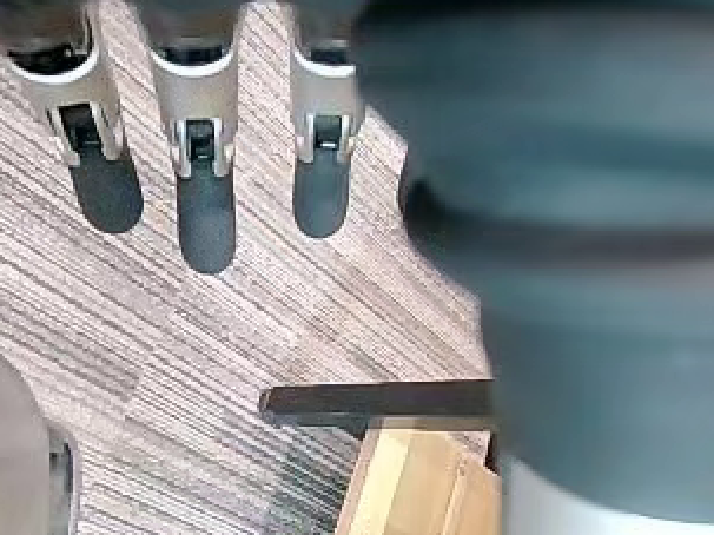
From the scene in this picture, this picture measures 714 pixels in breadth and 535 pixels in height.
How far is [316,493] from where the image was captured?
1.708 feet

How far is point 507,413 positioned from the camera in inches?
2.43

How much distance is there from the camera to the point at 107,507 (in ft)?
1.28

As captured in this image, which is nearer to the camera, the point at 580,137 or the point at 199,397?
the point at 580,137

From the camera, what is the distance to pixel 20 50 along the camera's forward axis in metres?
0.11

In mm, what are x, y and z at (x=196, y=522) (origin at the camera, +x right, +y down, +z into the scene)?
(-103, 166, 436)

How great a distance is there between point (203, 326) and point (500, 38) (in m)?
0.43

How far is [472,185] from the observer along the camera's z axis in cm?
5.2

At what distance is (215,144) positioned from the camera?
0.512 feet

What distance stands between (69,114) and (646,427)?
0.13 metres

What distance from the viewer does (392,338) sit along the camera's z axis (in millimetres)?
608

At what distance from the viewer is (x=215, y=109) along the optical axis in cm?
14.9

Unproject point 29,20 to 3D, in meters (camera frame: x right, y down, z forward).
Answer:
(-0.042, -0.032, 0.090)

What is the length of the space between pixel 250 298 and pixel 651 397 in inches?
17.96

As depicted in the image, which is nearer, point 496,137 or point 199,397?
point 496,137

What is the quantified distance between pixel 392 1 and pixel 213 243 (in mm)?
123

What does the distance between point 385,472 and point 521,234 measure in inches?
15.94

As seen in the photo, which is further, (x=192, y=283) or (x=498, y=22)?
(x=192, y=283)

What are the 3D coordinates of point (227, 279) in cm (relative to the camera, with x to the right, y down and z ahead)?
(-9.0, 0.8, 48.5)

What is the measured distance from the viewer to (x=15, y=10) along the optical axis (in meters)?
0.09
